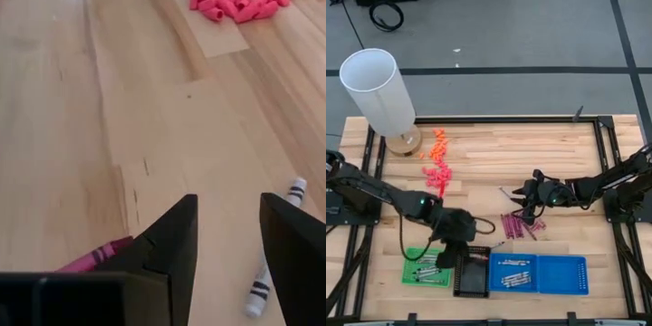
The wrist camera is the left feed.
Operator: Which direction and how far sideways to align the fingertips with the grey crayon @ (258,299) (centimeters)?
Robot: 1.7 centimeters right.
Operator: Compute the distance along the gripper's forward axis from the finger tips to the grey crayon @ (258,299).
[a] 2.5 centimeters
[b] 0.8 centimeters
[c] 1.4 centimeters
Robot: [a]
